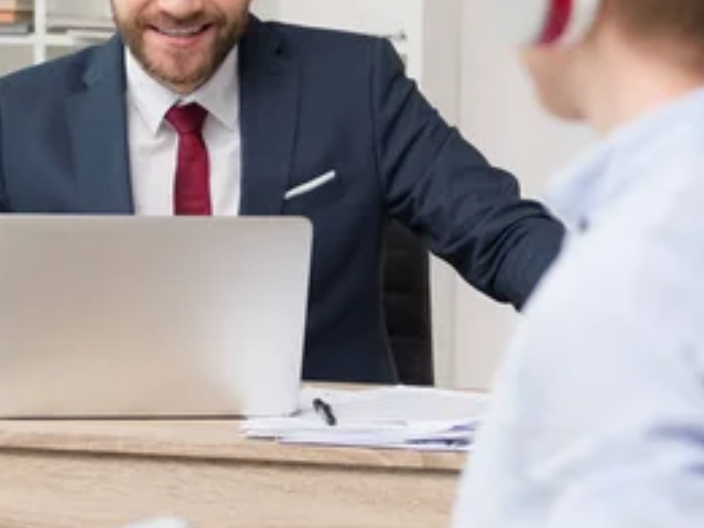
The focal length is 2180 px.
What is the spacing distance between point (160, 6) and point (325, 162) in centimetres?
30

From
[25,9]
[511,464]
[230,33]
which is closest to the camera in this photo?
[511,464]

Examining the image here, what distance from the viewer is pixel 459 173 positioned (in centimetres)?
286

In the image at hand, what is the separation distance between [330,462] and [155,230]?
291mm

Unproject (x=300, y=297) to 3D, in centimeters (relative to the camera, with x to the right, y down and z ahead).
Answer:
(-5, 3, 221)

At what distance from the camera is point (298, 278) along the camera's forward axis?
7.26ft

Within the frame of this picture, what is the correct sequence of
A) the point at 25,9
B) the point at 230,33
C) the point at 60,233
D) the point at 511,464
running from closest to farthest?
the point at 511,464
the point at 60,233
the point at 230,33
the point at 25,9

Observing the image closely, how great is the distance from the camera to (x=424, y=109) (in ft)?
9.52

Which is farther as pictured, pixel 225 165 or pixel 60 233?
pixel 225 165

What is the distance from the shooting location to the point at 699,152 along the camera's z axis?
40.0 inches

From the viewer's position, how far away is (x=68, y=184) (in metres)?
2.77

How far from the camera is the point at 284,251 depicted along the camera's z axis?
2197 millimetres

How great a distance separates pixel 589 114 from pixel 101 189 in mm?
1730

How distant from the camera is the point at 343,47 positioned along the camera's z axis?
2.91 meters

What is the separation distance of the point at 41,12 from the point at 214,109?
1.67 metres

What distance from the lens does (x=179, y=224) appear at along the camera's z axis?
7.12ft

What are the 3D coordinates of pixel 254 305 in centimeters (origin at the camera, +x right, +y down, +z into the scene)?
(-10, 4, 221)

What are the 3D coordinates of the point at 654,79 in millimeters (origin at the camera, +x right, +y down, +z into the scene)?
(145, -88, 1041)

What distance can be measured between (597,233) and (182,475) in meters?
1.17

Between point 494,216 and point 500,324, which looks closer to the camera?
point 494,216

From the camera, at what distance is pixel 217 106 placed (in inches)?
111

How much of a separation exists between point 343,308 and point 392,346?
24 centimetres
